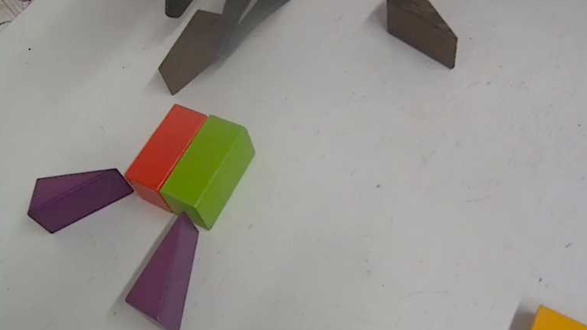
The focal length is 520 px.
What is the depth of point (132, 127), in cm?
39.4
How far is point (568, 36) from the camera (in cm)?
35.1
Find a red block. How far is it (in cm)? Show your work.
Location: (150, 171)
Endpoints: (145, 199), (182, 106)
Size in pixels = sqrt((182 - 145)^2 + (199 - 106)^2) = 100 px
Real size: about 6.3 cm
Distance from the camera = focal length * real size / size in pixels = 520 * 6.3 / 100 = 32.8 cm
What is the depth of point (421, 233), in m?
0.303
